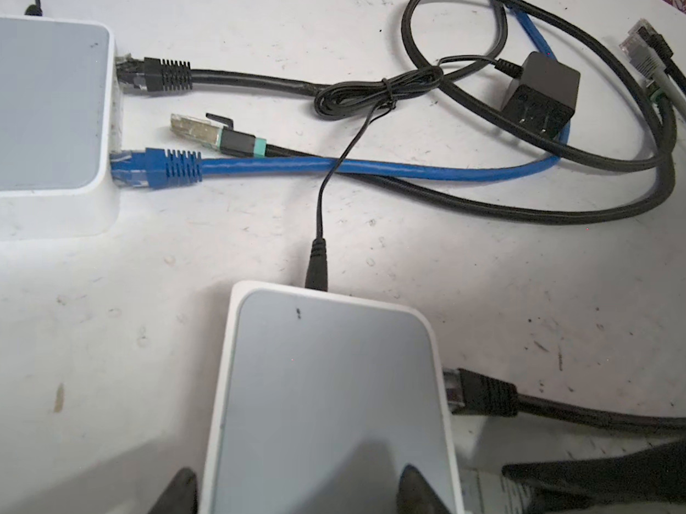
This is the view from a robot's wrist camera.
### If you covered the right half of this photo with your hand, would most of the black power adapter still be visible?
no

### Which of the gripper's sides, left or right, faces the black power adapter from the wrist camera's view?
right

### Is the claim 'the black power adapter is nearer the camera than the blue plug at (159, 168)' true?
no

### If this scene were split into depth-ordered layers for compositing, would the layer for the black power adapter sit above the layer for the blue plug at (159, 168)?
no

